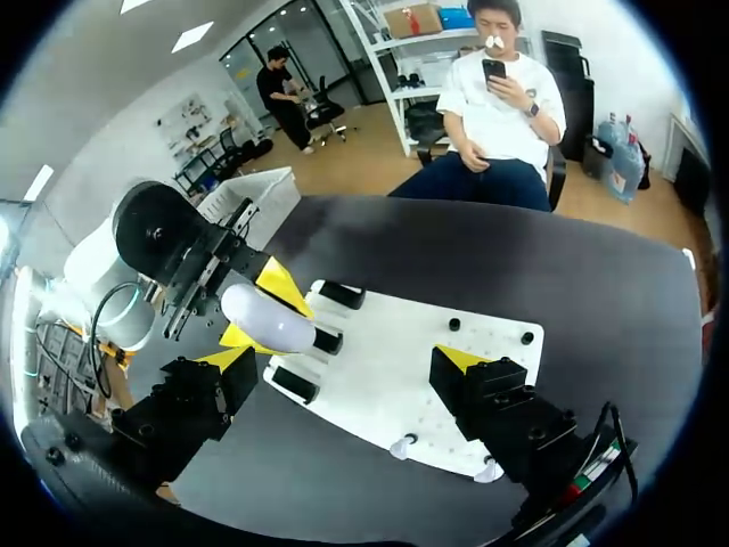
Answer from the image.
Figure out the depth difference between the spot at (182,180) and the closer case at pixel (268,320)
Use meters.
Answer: 2.746
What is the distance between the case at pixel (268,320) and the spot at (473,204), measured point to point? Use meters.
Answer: 0.331
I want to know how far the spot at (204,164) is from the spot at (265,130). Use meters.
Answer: 1.688
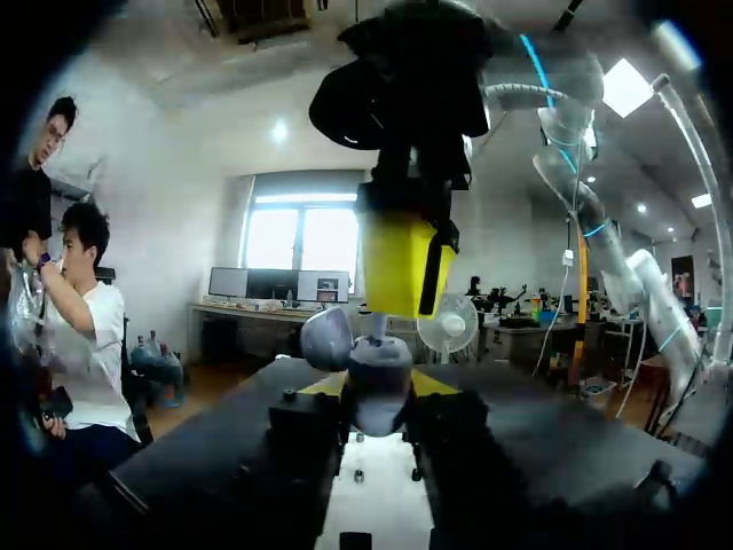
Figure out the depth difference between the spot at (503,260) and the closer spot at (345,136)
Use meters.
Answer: 2.675
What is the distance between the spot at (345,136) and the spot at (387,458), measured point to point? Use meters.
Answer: 0.320
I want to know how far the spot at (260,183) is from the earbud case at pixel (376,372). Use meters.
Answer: 3.631
